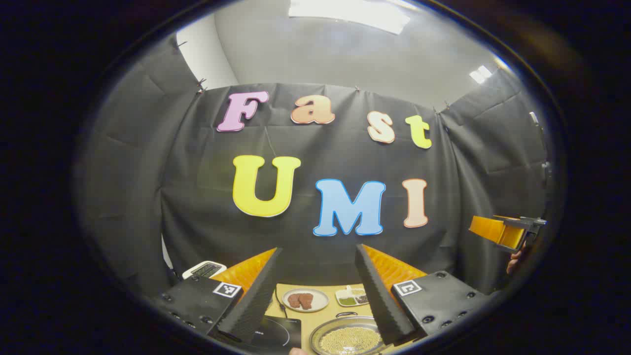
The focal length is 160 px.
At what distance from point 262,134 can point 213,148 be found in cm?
28.1

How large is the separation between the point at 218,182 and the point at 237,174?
0.115 m

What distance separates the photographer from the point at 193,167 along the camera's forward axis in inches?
26.11

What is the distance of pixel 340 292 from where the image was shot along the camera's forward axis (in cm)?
57.9

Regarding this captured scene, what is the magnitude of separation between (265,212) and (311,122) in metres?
0.543

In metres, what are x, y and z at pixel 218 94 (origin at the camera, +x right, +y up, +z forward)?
(-0.623, 0.607, 0.733)

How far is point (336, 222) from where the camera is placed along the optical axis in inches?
26.53

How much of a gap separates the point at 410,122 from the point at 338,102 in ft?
1.407

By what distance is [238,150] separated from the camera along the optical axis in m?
0.699

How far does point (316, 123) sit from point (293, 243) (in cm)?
66.7

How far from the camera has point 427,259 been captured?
565 millimetres

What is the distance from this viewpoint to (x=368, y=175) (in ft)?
2.350

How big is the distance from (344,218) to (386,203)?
0.213 metres

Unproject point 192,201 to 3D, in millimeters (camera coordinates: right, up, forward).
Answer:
(-646, -142, 636)

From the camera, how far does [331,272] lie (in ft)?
2.149

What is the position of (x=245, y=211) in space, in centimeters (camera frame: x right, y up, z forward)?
(-32.0, -17.3, 65.7)

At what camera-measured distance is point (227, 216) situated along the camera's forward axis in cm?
64.3

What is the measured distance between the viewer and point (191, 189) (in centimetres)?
64.4
